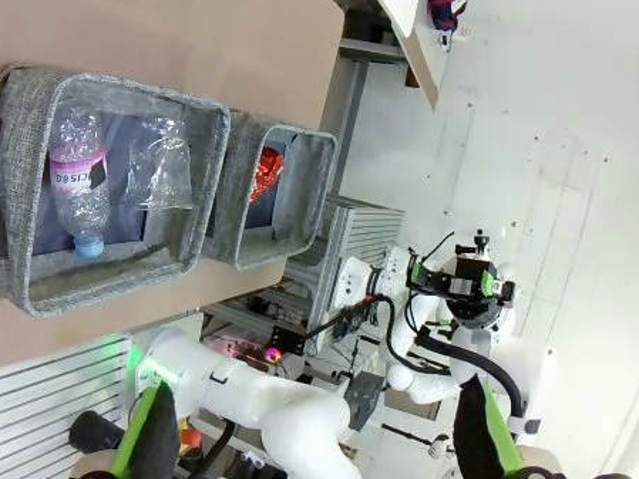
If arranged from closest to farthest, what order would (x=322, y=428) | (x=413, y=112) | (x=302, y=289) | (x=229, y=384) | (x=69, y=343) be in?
1. (x=69, y=343)
2. (x=322, y=428)
3. (x=229, y=384)
4. (x=302, y=289)
5. (x=413, y=112)

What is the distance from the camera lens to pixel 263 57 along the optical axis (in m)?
0.79

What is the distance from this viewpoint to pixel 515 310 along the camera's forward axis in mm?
3403

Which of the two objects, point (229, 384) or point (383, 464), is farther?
point (383, 464)

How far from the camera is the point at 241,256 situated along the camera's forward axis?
0.79 m

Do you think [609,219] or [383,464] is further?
[383,464]

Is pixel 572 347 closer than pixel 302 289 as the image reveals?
No

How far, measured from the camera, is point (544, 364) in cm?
76.0

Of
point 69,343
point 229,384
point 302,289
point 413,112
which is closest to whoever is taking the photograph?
point 69,343

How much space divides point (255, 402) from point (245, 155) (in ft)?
1.47

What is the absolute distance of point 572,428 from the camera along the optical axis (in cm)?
328.2

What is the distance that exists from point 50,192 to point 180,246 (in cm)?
20.6

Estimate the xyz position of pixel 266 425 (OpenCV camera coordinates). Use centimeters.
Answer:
(-8.6, 31.2, 82.5)

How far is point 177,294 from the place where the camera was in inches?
30.03

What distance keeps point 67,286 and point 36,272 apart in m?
0.04

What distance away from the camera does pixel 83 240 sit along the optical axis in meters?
0.51

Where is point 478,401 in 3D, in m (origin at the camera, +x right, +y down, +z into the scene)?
(0.042, 0.042, 0.125)

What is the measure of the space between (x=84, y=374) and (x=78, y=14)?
2.011ft

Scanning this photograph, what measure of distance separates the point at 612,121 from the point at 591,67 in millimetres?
390

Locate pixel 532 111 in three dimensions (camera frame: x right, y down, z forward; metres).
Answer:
(1.455, -0.875, 3.248)

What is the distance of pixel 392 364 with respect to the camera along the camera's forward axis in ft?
6.05

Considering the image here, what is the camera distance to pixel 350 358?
8.022 feet

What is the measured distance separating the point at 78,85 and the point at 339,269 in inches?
64.05
